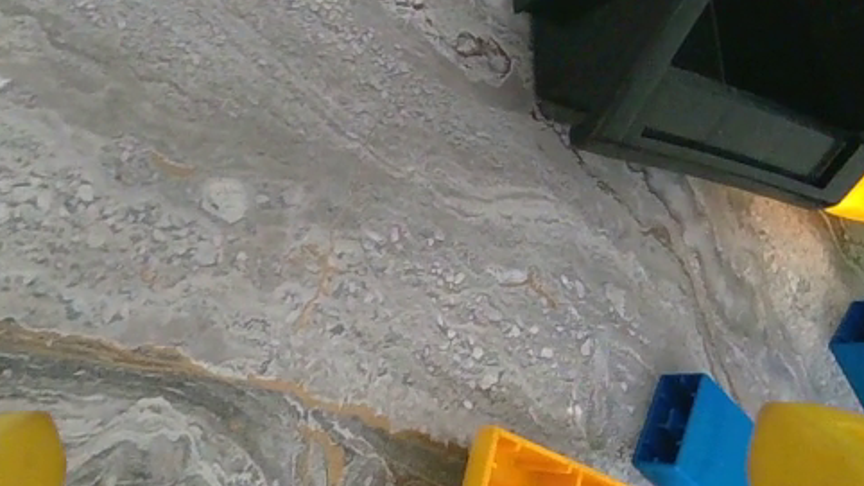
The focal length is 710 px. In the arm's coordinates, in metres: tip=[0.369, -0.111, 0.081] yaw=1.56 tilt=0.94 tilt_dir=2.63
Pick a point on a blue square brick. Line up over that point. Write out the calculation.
Blue square brick: pixel (691, 454)
Where the gripper would land: (228, 440)
Error right in the picture ≈ 0.128 m
Error up in the picture ≈ -0.006 m
Picture right, in the arm's axes = (cos(yaw), sin(yaw)) = (cos(1.56), sin(1.56)) = (0.011, 1.000)
Picture up, in the arm's axes = (-sin(yaw), cos(yaw)) = (-1.000, 0.011)
Move = error right · picture right + error up · picture up = 0.128 · (0.011, 1.000) + (-0.006) · (-1.000, 0.011) = (0.007, 0.128) m
Target = tip + move = (0.369, -0.111) + (0.007, 0.128) = (0.376, 0.017) m
Length of the move = √(0.007² + 0.128²) = 0.128 m
Already lined up (within 0.02 m)? 0.128 ≥ 0.02, so no
